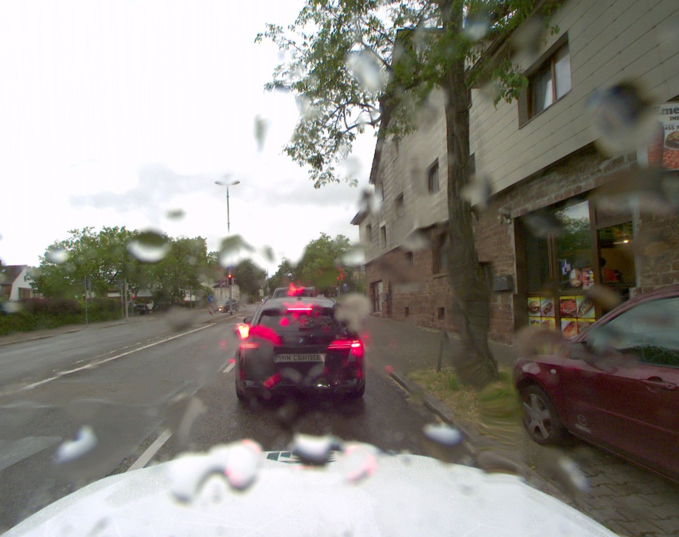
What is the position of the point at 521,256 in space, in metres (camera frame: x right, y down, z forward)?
(4.20, -0.25, 10.28)

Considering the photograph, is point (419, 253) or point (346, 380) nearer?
point (346, 380)

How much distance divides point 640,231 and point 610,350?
14.9 feet

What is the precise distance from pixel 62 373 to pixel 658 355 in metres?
9.31

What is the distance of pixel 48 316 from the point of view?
22.7m

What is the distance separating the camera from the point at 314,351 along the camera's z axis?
5337mm

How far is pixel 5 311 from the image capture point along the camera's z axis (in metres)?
19.0

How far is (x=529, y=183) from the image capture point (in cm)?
977

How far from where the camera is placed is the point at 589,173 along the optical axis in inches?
315

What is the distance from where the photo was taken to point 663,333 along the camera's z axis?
2746 millimetres

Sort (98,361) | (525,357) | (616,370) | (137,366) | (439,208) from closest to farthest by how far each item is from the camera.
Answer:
(616,370)
(525,357)
(137,366)
(98,361)
(439,208)

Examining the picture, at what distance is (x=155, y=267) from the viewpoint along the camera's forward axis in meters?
53.6

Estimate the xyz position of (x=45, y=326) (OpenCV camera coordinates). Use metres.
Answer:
(-17.30, 3.32, 22.35)

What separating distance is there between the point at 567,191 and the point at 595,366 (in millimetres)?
6132

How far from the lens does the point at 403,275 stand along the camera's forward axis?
767 inches

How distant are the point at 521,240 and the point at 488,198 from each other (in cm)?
154

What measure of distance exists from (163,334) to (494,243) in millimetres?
12809

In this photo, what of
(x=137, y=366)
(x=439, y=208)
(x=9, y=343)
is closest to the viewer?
(x=137, y=366)

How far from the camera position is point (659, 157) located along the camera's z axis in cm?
596

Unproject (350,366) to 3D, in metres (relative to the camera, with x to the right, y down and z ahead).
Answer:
(0.11, 1.27, 5.38)

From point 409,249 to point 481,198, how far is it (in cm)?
707

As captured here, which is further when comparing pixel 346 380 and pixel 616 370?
pixel 346 380

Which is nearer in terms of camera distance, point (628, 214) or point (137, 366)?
point (628, 214)
